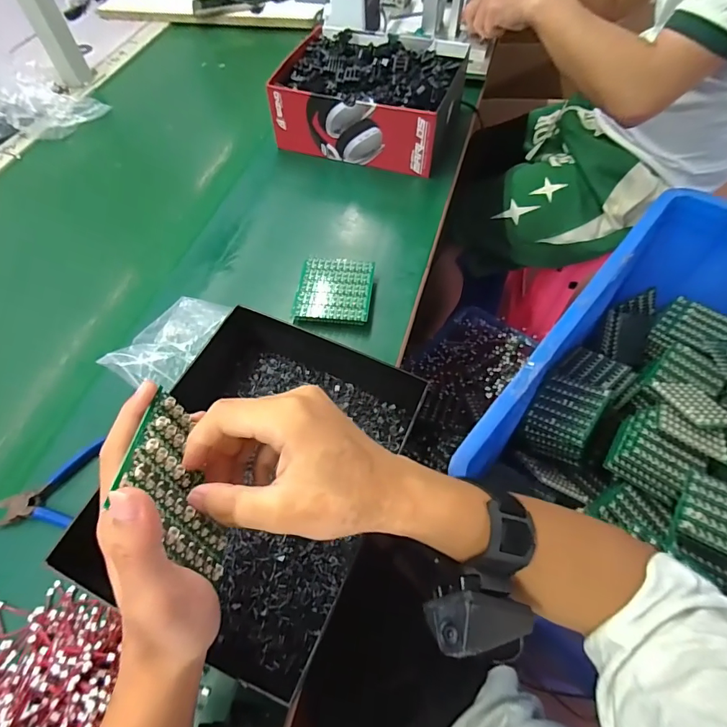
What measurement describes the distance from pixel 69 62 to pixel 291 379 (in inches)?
33.18

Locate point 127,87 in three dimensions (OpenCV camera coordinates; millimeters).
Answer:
(-448, -521, 805)

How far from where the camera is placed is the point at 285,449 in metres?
0.214

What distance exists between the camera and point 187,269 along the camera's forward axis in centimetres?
52.7

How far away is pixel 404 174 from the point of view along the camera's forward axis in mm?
634

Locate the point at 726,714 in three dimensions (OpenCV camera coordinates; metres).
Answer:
(0.167, 0.162, 0.199)

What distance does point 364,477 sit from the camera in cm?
22.1

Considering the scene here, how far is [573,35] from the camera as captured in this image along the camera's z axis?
66.3 cm

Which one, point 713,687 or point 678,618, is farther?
point 678,618

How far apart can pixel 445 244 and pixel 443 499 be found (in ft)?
2.596

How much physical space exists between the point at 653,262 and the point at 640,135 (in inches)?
9.60

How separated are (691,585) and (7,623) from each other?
1.618 feet

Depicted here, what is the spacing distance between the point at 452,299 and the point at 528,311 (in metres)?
0.242

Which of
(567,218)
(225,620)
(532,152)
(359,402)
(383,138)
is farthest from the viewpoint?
(532,152)

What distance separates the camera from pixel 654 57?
0.614 meters

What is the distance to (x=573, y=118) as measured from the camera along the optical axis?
878 mm

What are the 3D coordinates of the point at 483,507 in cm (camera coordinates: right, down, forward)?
(6.9, 8.4, 24.8)

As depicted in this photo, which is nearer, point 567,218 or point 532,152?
point 567,218

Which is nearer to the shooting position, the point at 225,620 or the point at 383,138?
the point at 225,620

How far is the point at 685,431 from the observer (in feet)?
1.756

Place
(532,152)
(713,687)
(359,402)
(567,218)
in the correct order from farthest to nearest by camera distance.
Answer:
(532,152) > (567,218) > (359,402) > (713,687)

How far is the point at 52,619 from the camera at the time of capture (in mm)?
319

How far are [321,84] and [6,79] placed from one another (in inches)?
21.25
